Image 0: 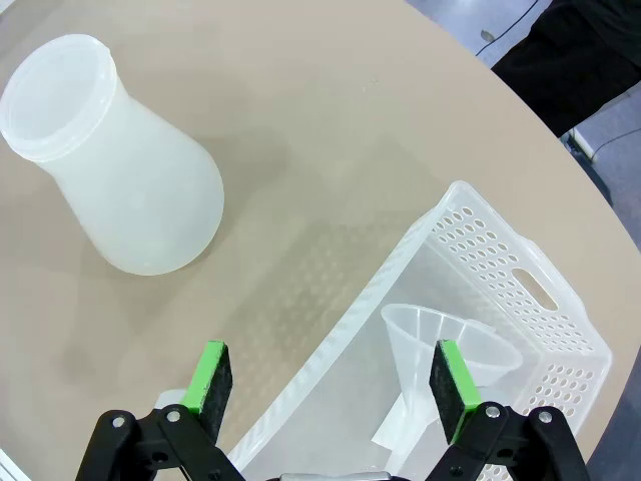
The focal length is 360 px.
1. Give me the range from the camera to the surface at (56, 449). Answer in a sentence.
I'd say 21 centimeters.
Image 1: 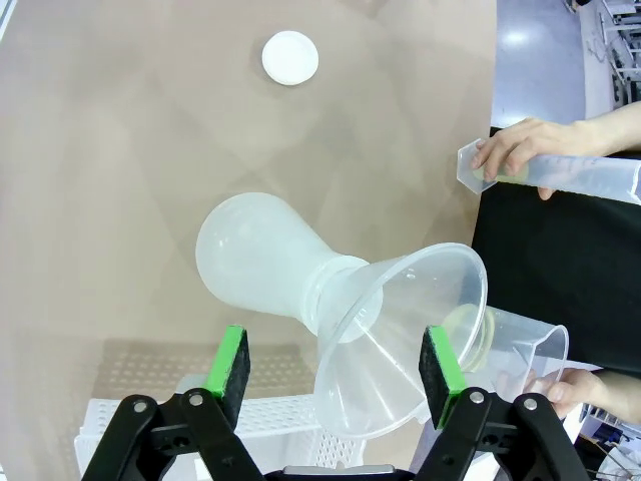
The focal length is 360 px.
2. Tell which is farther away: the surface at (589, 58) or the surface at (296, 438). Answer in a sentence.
The surface at (589, 58) is the more distant one.
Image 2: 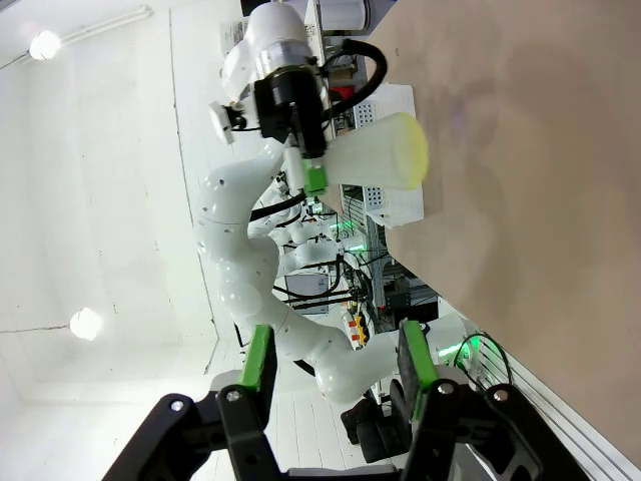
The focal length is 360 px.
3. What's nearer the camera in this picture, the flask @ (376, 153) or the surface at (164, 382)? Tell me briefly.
Closer: the flask @ (376, 153)
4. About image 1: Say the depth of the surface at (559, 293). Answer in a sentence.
That's 40 centimeters.
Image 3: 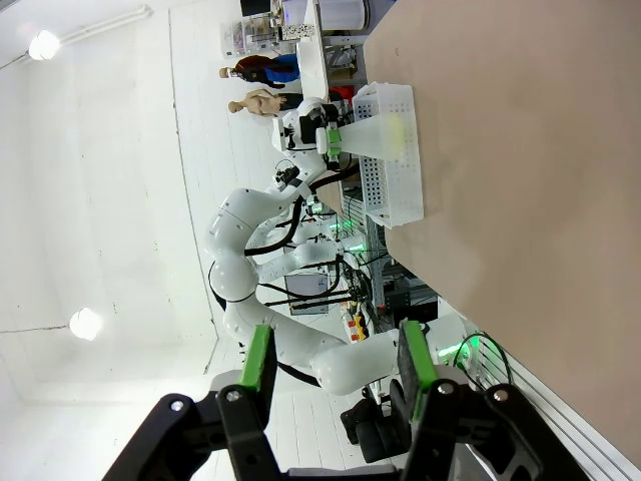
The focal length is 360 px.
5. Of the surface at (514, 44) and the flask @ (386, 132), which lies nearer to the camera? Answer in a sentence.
The surface at (514, 44) is the nearer one.
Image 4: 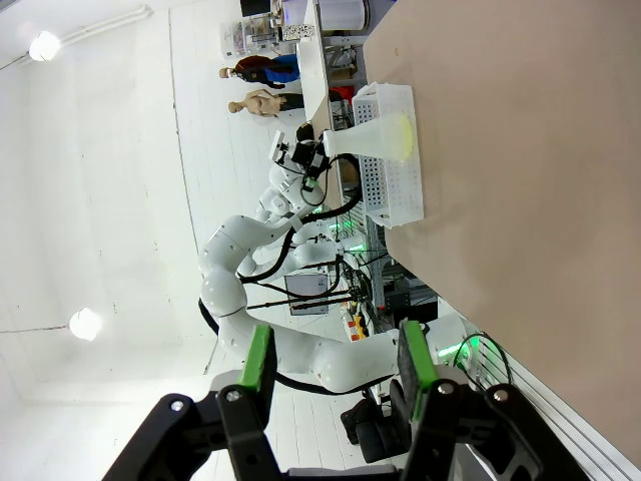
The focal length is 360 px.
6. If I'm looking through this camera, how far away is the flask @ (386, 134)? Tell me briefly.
Somewhere near 66 centimeters.
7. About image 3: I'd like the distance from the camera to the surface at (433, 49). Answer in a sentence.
The camera is 52 centimeters from the surface at (433, 49).
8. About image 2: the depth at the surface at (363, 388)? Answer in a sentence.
I'd say 79 centimeters.
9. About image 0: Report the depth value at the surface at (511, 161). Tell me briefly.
Around 31 centimeters.
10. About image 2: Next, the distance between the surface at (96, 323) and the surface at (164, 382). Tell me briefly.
Roughly 139 centimeters.
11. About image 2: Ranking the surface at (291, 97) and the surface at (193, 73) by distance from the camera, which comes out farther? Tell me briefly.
The surface at (193, 73), by depth.
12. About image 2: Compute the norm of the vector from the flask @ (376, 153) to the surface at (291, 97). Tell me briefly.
~12 centimeters
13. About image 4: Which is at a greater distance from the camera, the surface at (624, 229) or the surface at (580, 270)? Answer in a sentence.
It's the surface at (580, 270).
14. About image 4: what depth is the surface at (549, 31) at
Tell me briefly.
Around 27 centimeters.
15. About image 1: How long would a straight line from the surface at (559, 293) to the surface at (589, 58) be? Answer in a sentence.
It comes to 332 centimeters.
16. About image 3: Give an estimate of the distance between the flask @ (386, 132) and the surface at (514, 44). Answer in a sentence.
The distance is about 35 centimeters.
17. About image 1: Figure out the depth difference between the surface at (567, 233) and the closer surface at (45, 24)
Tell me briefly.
About 19 centimeters.
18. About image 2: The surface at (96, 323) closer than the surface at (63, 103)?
no
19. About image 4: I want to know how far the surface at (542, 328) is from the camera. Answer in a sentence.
The surface at (542, 328) sits about 37 centimeters away.
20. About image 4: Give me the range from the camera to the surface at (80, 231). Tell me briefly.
Looks like 394 centimeters.
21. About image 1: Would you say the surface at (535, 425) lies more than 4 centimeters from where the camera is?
yes
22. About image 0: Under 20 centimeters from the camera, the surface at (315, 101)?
no
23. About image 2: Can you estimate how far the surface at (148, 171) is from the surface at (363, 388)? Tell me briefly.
About 409 centimeters apart.
